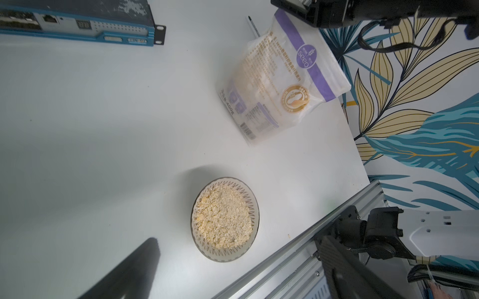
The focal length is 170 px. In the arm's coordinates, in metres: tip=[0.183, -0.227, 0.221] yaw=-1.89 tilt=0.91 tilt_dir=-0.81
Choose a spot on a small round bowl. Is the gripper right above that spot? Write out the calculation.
Small round bowl: pixel (222, 254)
Where the gripper would land: (170, 218)
Offset right in the picture ≈ 0.069 m
Offset up in the picture ≈ -0.047 m
Picture right, in the arm's axes = (cos(yaw), sin(yaw)) = (cos(-1.89), sin(-1.89)) = (-0.314, -0.949)
Picture up, in the arm's axes = (-sin(yaw), cos(yaw)) = (0.949, -0.314)
Move = offset right · picture right + offset up · picture up = 0.069 · (-0.314, -0.949) + (-0.047) · (0.949, -0.314) = (-0.066, -0.051) m
New position = tip + move = (0.183, -0.227) + (-0.066, -0.051) = (0.117, -0.278) m
Distance to move = √((-0.066)² + (-0.051)²) = 0.083 m
Lined up (within 0.02 m)? 0.083 ≥ 0.02, so no
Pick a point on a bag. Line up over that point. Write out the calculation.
Bag: pixel (288, 76)
Where the gripper would land: (170, 218)
Offset right in the picture ≈ 0.120 m
Offset up in the picture ≈ 0.194 m
Picture right, in the arm's axes = (cos(yaw), sin(yaw)) = (cos(-1.89), sin(-1.89)) = (-0.314, -0.949)
Picture up, in the arm's axes = (-sin(yaw), cos(yaw)) = (0.949, -0.314)
Move = offset right · picture right + offset up · picture up = 0.120 · (-0.314, -0.949) + 0.194 · (0.949, -0.314) = (0.146, -0.175) m
New position = tip + move = (0.183, -0.227) + (0.146, -0.175) = (0.329, -0.402) m
Distance to move = √(0.146² + (-0.175)²) = 0.228 m
Lined up before moving (within 0.02 m)? 0.228 ≥ 0.02, so no
